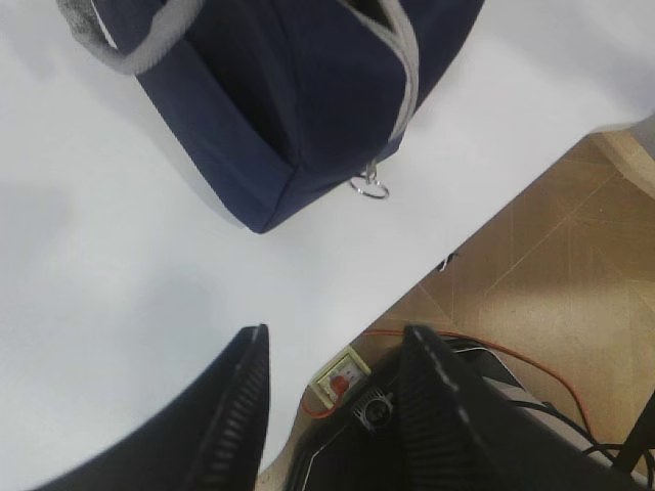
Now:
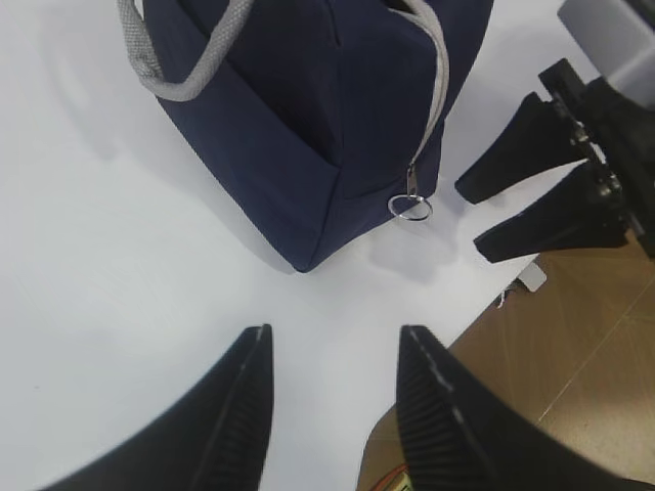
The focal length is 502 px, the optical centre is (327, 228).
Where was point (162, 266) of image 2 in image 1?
[111, 212]
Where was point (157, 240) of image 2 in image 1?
[104, 183]
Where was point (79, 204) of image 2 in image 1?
[17, 134]
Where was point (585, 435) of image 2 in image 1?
[510, 319]
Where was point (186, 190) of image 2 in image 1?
[135, 126]
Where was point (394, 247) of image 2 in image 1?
[350, 206]
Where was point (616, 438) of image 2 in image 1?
[536, 324]
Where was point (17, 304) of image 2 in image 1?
out of view
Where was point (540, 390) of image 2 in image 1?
[478, 279]
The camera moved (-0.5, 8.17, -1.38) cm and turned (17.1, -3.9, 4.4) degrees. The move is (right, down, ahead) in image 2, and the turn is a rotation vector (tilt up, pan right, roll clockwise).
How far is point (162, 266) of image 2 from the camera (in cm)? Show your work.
In image 1: (111, 212)
Lens distortion: small
Without the rotation = (111, 212) rotated by (-17.1, 3.9, -4.4) degrees = (148, 379)
Shift in y = 379 - 266 = 113 px
Pixels from centre = 379 - 228 = 151 px
Depth = (focal length · move down - pixels from centre · move ahead) / shift = (502 · 8.17 - 151 · (-1.38)) / 113 = (4101.34 - (-208.38)) / 113 = 4309.72 / 113 = 38.1 cm
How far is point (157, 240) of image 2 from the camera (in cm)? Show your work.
In image 1: (104, 183)
Lens distortion: small
Without the rotation = (104, 183) rotated by (-17.1, 3.9, -4.4) degrees = (142, 350)
Shift in y = 350 - 240 = 110 px
Pixels from centre = 350 - 228 = 122 px
Depth = (focal length · move down - pixels from centre · move ahead) / shift = (502 · 8.17 - 122 · (-1.38)) / 110 = (4101.34 - (-168.36)) / 110 = 4269.7 / 110 = 38.8 cm
